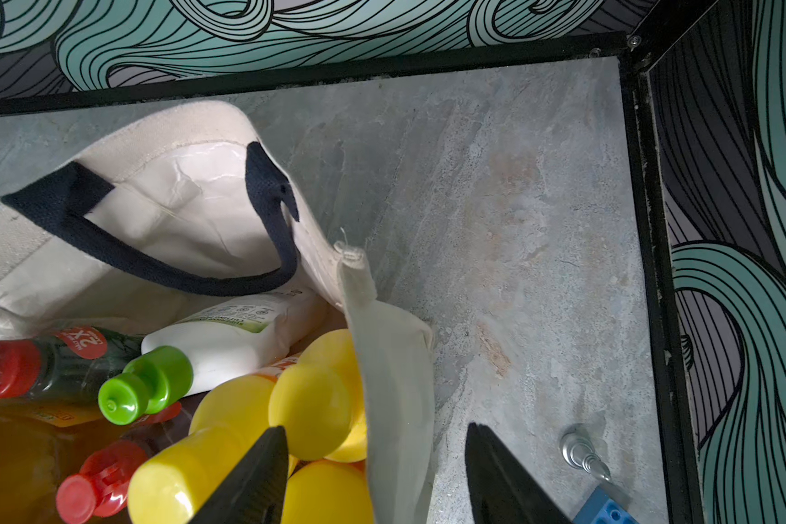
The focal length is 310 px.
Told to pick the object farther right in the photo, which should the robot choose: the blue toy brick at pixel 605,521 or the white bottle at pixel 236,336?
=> The blue toy brick
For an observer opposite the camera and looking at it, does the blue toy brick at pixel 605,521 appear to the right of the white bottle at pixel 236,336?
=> No
